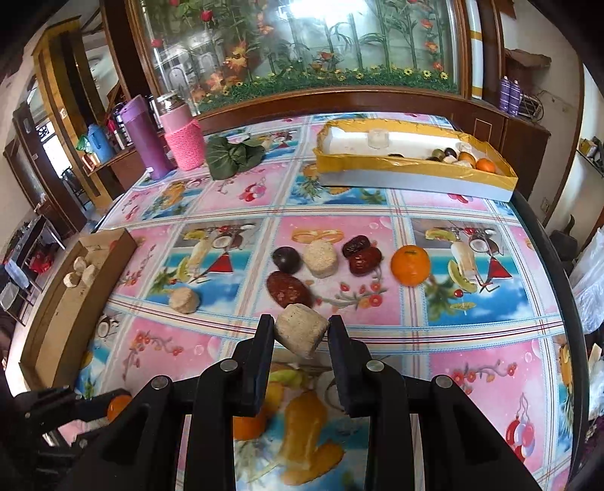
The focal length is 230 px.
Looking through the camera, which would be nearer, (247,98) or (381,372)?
(381,372)

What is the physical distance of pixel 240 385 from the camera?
0.075m

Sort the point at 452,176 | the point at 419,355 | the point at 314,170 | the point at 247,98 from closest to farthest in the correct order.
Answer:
the point at 419,355, the point at 452,176, the point at 314,170, the point at 247,98

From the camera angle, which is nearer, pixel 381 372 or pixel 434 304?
pixel 381 372

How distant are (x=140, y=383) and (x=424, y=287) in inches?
10.96

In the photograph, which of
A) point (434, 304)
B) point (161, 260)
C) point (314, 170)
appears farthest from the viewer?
point (314, 170)

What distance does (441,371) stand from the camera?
0.132 metres

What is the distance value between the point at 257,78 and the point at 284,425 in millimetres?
1467

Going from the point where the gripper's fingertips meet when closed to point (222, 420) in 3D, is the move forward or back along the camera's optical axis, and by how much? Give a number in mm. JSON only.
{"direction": "back", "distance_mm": 75}

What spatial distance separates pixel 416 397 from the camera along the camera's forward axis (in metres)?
0.065

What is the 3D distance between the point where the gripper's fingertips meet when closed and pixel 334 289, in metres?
0.076

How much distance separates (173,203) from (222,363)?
36.9 centimetres

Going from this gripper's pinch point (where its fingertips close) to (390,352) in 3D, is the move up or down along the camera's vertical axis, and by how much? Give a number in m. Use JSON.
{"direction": "down", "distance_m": 0.032}

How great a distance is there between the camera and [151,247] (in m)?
0.291

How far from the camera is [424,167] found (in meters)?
0.230

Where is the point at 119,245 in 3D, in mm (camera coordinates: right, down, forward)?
(-261, -22, 262)

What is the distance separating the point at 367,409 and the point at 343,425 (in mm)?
83

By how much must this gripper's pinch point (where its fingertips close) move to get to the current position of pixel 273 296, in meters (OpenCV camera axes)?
(-0.021, -0.008, 0.057)

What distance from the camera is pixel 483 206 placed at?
0.753 ft

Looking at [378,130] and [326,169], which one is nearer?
[326,169]

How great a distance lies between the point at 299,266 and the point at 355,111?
3.811 feet

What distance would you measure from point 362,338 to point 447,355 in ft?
0.230

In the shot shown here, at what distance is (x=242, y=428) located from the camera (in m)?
0.114

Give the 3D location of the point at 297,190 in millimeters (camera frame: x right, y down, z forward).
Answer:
(-1, -94, 303)

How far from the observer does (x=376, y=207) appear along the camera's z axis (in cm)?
25.5

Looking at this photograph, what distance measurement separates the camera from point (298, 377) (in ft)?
0.506

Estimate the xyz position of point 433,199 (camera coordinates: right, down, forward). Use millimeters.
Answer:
(171, -77, 251)
